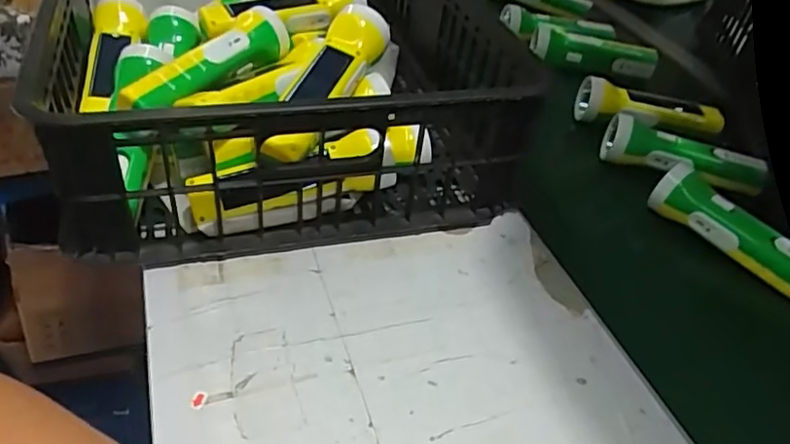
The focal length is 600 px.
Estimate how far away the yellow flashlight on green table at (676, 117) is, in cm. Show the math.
Opposite edges: (574, 101), (724, 117)
Real span ≈ 16.9 cm
Apparent span = √((724 - 574)² + (117 - 101)²) = 151 px
Depth = focal length · real span / apparent span = 600 · 16.9 / 151 = 67.2 cm
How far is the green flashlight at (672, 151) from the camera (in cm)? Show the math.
Opposite edges: (603, 135), (767, 173)
Real span ≈ 17.3 cm
Apparent span = √((767 - 603)² + (173 - 135)²) = 168 px
Depth = focal length · real span / apparent span = 600 · 17.3 / 168 = 61.8 cm
